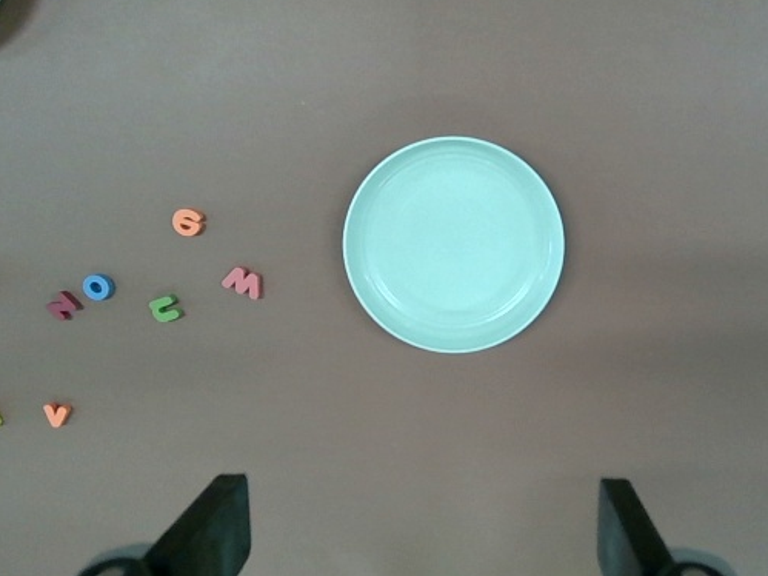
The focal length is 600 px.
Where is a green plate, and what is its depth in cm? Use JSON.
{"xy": [453, 244], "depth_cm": 55.7}
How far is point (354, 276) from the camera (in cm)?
54.5
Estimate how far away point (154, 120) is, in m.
0.537
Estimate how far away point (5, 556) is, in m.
0.653
